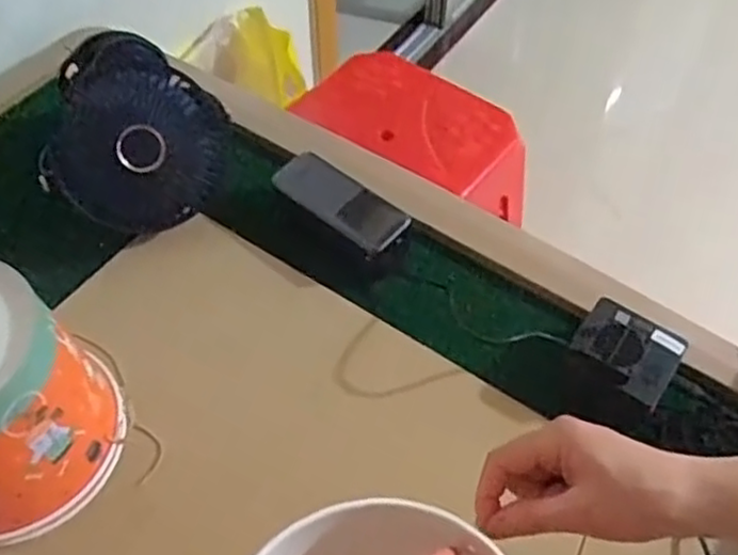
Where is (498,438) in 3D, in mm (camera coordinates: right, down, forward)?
(101, 125, 588)

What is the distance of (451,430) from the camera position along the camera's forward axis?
59.2 cm

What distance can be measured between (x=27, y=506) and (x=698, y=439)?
488 millimetres

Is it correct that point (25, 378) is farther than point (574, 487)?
Yes

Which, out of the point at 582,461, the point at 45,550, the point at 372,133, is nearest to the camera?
the point at 582,461

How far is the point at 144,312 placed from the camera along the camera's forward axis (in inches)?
25.33

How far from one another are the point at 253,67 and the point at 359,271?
2.386ft

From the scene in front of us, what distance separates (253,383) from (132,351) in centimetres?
10.4

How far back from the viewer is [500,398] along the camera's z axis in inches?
23.69

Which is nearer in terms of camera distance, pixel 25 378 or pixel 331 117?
pixel 25 378

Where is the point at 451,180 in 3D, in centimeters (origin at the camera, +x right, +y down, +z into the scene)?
(11.1, -12.9, 100.6)

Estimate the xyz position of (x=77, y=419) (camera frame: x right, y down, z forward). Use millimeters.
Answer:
(-199, 97, 513)

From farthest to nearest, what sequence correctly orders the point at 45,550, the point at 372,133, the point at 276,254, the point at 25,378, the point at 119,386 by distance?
the point at 372,133 > the point at 276,254 > the point at 119,386 > the point at 45,550 > the point at 25,378

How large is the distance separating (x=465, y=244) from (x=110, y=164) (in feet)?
1.080

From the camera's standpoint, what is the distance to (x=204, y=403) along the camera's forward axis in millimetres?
607

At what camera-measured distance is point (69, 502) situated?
1.761 feet

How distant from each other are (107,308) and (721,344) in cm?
51.5

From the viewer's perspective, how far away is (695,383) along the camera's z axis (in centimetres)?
59.6

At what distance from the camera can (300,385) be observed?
0.614 meters

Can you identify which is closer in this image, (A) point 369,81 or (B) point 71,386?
(B) point 71,386

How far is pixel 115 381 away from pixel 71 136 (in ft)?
0.746

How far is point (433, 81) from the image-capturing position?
1.060 m

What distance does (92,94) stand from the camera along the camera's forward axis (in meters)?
0.662
